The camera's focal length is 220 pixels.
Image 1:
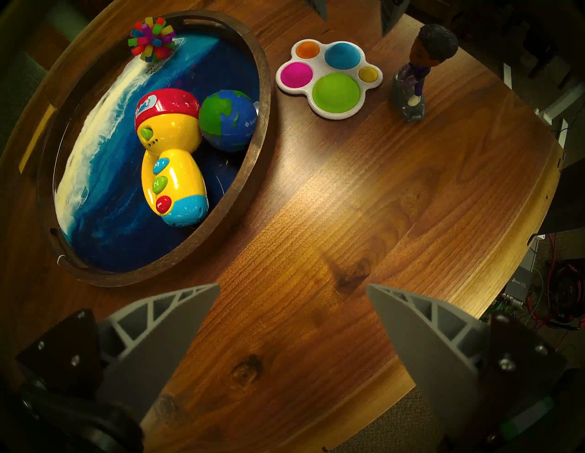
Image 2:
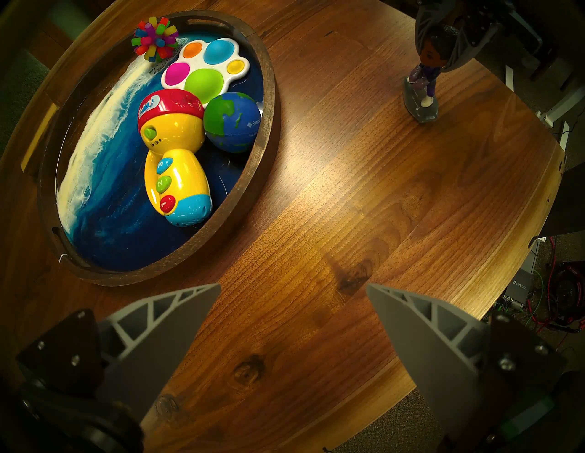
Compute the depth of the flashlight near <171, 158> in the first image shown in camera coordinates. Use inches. 8.7 in
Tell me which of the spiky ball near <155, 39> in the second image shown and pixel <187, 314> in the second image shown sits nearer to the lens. pixel <187, 314> in the second image shown
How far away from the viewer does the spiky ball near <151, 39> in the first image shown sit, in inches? 10.3 in
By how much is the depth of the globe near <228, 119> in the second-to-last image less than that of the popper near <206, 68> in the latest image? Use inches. 3.0 in
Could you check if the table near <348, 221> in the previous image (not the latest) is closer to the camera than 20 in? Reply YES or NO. YES
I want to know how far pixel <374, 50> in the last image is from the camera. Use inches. 11.0 in
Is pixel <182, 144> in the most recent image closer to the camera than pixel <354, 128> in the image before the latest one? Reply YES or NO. YES
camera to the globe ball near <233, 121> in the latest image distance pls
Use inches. 8.3 in
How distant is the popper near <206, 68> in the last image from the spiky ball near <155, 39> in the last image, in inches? 3.8 in
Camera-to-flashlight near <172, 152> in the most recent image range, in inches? 8.8 in
